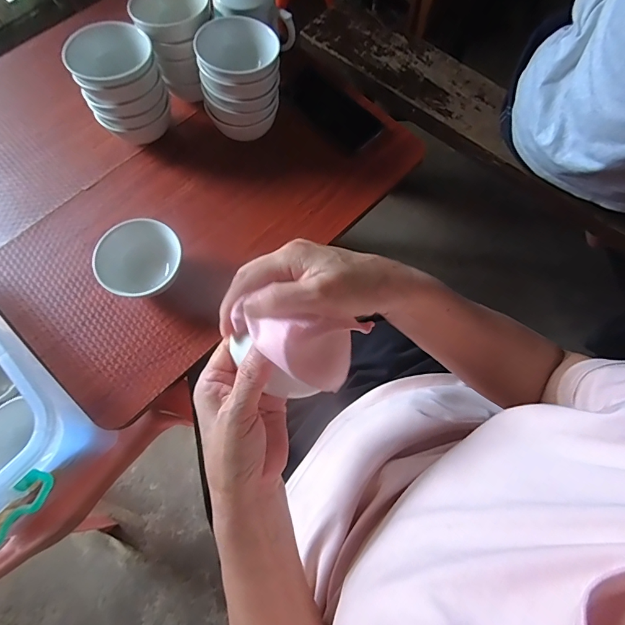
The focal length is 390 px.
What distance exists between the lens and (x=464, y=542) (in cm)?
23.2

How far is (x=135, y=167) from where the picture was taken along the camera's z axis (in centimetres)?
55.3

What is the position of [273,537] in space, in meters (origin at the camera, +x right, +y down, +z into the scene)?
(-0.029, 0.166, 0.290)

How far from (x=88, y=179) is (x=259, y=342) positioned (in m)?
0.442

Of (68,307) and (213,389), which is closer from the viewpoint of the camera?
(213,389)

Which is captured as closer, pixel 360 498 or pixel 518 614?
pixel 518 614

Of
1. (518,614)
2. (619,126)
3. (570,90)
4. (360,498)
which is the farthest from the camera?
(570,90)

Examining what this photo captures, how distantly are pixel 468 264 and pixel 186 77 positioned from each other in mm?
873

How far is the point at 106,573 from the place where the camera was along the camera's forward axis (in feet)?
2.778

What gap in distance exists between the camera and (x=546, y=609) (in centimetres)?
18.3

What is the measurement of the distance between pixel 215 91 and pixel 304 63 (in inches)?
7.57

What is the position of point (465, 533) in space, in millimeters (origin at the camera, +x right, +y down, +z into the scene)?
(92, 133, 236)

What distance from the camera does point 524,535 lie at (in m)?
0.218

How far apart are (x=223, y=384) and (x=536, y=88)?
20.49 inches

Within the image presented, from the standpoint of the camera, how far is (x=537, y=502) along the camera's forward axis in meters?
0.231

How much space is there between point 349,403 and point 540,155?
0.412 meters

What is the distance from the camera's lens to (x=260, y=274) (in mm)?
278

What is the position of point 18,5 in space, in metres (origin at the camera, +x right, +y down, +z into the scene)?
(-0.835, -0.871, 1.132)

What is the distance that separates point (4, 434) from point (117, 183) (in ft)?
1.122

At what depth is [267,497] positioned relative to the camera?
28.5 cm

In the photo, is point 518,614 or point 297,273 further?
point 297,273

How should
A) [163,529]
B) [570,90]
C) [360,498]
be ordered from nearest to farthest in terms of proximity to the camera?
1. [360,498]
2. [570,90]
3. [163,529]

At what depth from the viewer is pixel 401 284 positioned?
29.0cm
